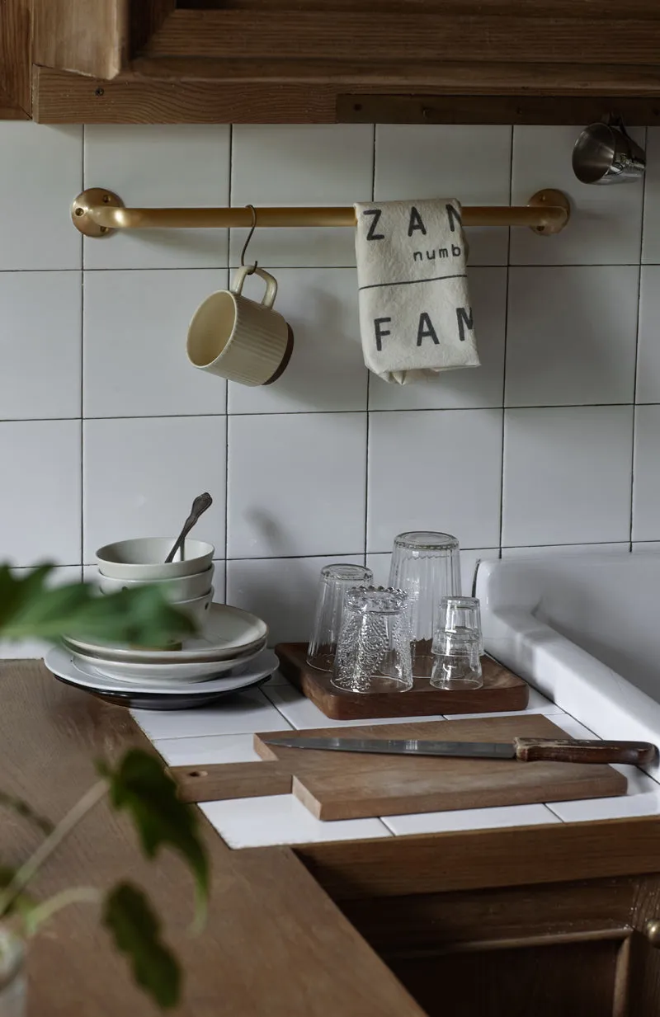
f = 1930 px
hmm, the kitchen knife located at (481, 747) or the white dinner plate located at (168, 688), which one is actually larger
Answer:
Probably the kitchen knife.
What's the physical length of the dark rimmed plate located at (162, 701)?
Answer:
It's about 0.22 m long.
How far is the dark rimmed plate located at (162, 701) from where the picture was taken?
Answer:
It's roughly 1.92 m from the lens.
